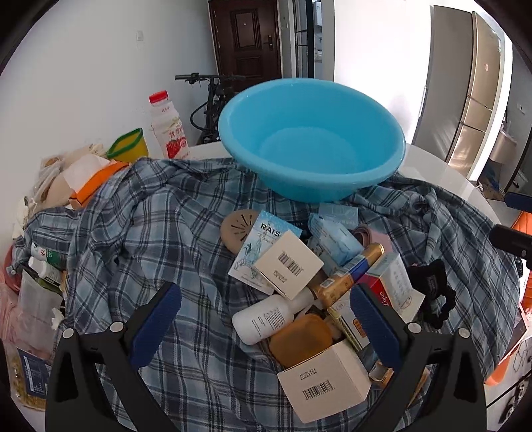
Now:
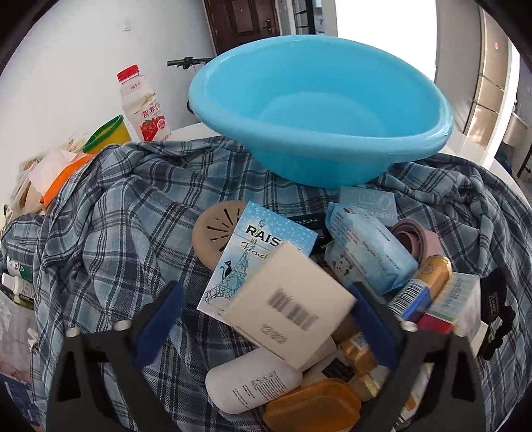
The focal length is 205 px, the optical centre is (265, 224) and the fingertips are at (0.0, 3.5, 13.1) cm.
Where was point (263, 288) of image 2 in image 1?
[274, 252]
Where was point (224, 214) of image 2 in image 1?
[241, 218]
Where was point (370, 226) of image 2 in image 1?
[335, 227]
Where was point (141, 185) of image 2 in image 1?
[180, 194]
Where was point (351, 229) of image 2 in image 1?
[322, 228]
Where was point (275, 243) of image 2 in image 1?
[277, 234]
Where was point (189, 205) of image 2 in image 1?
[214, 211]
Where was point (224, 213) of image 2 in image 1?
[241, 217]
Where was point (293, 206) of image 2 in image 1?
[287, 215]
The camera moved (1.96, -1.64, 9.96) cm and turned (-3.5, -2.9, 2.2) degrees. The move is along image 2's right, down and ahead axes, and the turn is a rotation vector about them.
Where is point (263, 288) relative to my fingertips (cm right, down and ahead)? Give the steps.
Match in image 1: (274, 252)
Lens distortion: small
Without the rotation = (274, 252) rotated by (3.5, 2.9, -2.2) degrees = (285, 239)
Shift in y = 239 - 288 = -49 px
Pixels from centre = 239 - 224 = 15 px
Depth = (focal length * move down - pixels from centre * move ahead) / shift = (205 * (-1.64) - 15 * 9.96) / (-49) = (-336.2 - 149.4) / (-49) = -485.6 / (-49) = 9.9 cm
Right of the camera = (x - centre x) * depth / focal length = (263 - 265) * 9.9 / 205 = -0.1 cm
Down from the camera = (y - centre y) * depth / focal length = (288 - 224) * 9.9 / 205 = 3.1 cm
From the fingertips = (right, down, depth) - fingertips = (-0.1, 3.1, 9.9) - (0.0, 3.5, 13.1) = (-0.1, -0.4, -3.2) cm
Between the fingers? maybe
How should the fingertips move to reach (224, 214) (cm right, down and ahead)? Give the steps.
Match in image 1: (241, 218)
Lens distortion: small
Without the rotation = (241, 218) rotated by (3.5, 2.9, -2.2) degrees = (251, 206)
Shift in x = 251 - 224 = 27 px
Pixels from centre = 251 - 265 = -14 px
Depth = (focal length * move right - pixels from centre * move ahead) / shift = (205 * 1.96 - (-14) * 9.96) / 27 = (401.8 - (-139.44)) / 27 = 541.24 / 27 = 20.0 cm
Right of the camera = (x - centre x) * depth / focal length = (224 - 265) * 20.0 / 205 = -4.0 cm
Down from the camera = (y - centre y) * depth / focal length = (214 - 224) * 20.0 / 205 = -1.0 cm
From the fingertips = (right, down, depth) - fingertips = (-4.0, -1.0, 20.0) - (0.0, 3.5, 13.1) = (-4.0, -4.5, 6.9) cm
Between the fingers? no
